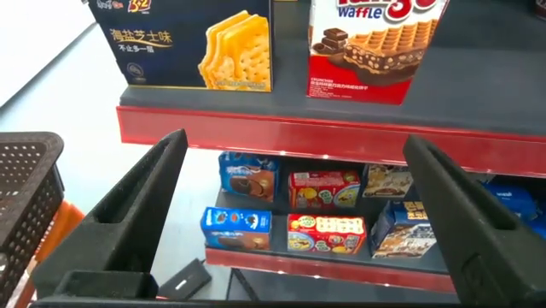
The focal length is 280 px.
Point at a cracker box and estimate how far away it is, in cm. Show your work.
Position in the image: (196, 43)
Opposite edges: (110, 46), (272, 46)
Apparent size = 272 - 110 = 162 px
Actual size ≈ 16.0 cm
Depth = focal length × actual size / apparent size = 280 × 16.0 / 162 = 27.7 cm
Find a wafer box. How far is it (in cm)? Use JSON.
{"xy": [375, 43], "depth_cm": 23.4}
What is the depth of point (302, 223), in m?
0.549
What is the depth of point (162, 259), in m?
1.087
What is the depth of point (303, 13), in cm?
41.8
